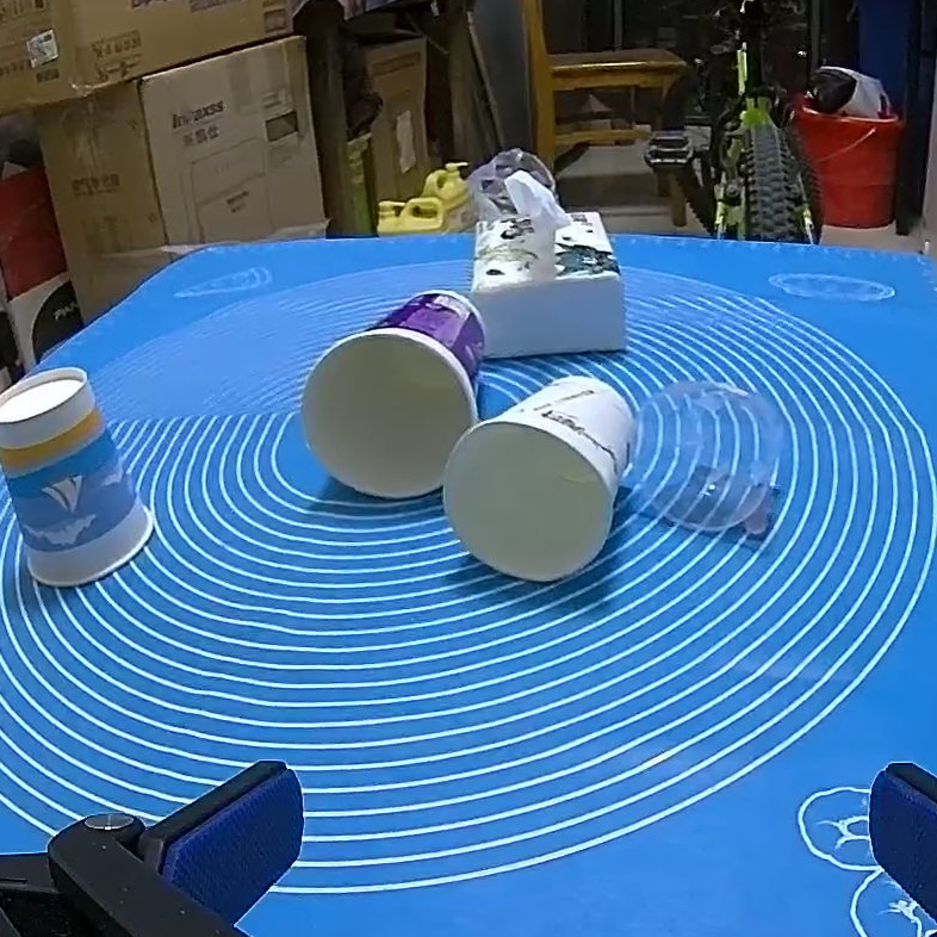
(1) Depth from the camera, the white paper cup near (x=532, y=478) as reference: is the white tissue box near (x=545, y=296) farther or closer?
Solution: Farther
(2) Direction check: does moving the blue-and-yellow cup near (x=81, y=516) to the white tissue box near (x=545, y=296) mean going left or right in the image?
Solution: Right
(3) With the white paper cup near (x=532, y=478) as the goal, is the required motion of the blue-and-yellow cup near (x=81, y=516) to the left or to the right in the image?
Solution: Right
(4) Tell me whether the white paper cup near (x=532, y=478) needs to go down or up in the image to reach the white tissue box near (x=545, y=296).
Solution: Up
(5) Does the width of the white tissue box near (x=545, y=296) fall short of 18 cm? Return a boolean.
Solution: True
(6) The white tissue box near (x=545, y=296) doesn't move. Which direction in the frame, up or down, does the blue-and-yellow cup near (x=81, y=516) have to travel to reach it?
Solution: Up
